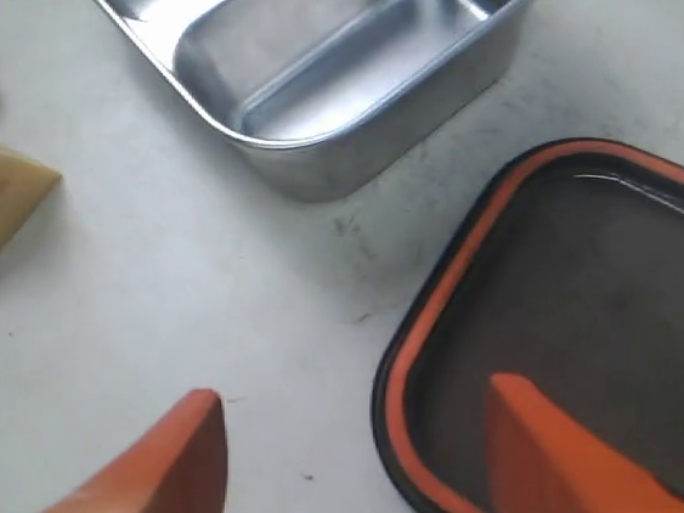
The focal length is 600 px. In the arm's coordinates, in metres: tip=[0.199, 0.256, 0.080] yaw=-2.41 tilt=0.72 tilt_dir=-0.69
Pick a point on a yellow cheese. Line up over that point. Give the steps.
Yellow cheese: at (6, 185)
Where the gripper would land: (384, 457)
Offset right in the picture ≈ -0.149 m
Offset up in the picture ≈ 0.102 m
Picture right, in the arm's axes = (cos(yaw), sin(yaw)) = (cos(-2.41), sin(-2.41)) = (-0.744, -0.668)
Picture up, in the arm's axes = (-sin(yaw), cos(yaw)) = (0.668, -0.744)
Move = offset right * picture right + offset up * picture up = -0.149 * (-0.744, -0.668) + 0.102 * (0.668, -0.744) = (0.179, 0.024) m
Goal = tip + move = (0.199, 0.256) + (0.179, 0.024) = (0.378, 0.280) m
Length of the move = sqrt(0.179^2 + 0.024^2) = 0.181 m
Already lined up (within 0.02 m)? 0.181 >= 0.02, so no
